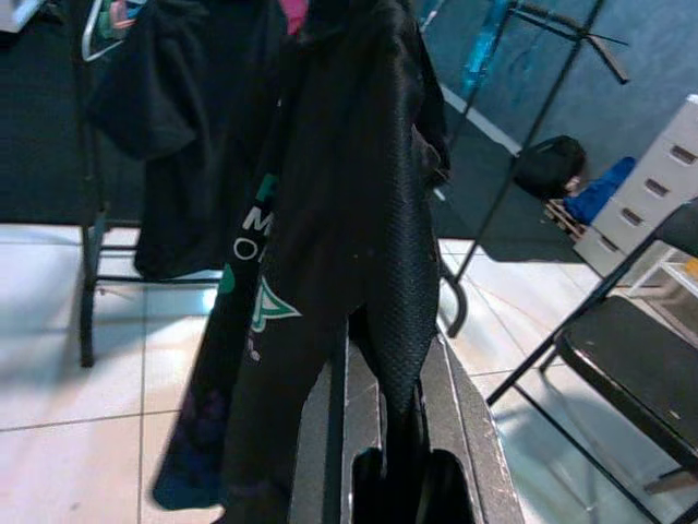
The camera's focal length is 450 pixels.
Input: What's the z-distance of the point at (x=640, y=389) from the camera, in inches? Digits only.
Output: 33
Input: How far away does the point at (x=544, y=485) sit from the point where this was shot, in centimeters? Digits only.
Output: 102
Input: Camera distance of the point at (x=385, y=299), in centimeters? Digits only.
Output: 8
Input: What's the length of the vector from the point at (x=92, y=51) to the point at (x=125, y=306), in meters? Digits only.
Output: 0.60
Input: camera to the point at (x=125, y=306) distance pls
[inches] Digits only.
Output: 42
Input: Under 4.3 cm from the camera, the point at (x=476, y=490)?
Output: No.
